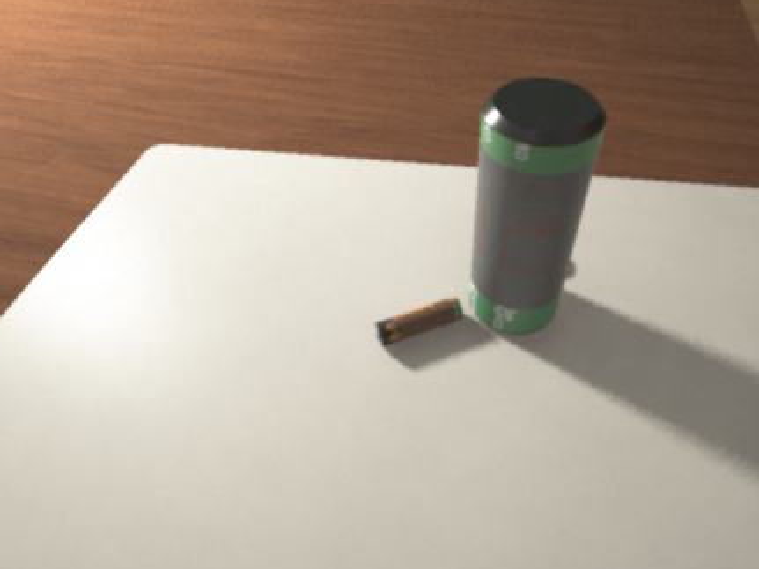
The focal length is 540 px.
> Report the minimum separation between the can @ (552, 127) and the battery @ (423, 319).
0.008 m
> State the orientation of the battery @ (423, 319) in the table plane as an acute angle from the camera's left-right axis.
20°
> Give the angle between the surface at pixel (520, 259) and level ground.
90°
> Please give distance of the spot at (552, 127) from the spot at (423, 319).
0.132 m
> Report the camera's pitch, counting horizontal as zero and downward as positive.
48°
